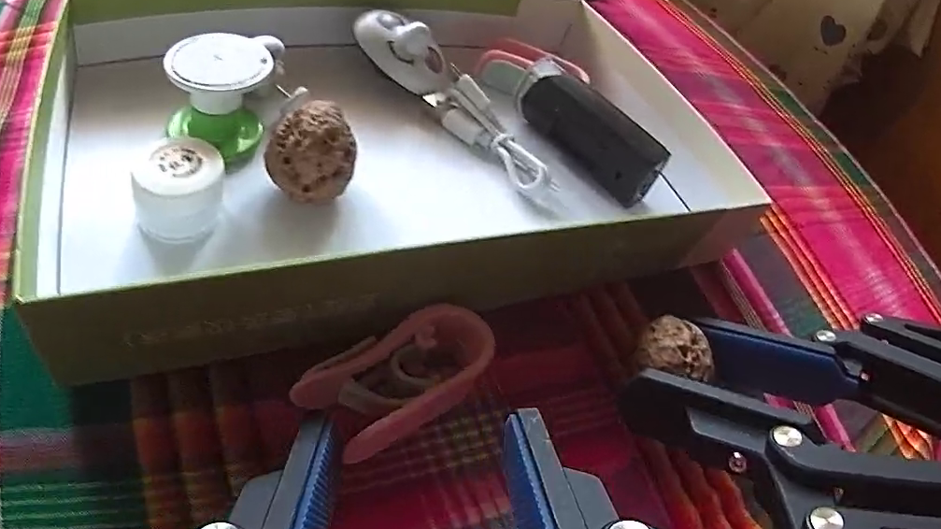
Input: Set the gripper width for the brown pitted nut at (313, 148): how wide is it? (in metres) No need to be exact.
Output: 0.03 m
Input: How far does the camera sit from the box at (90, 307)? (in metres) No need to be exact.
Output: 0.10 m
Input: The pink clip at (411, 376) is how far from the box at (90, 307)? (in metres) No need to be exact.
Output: 0.07 m
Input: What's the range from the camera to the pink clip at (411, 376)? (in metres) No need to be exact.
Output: 0.14 m
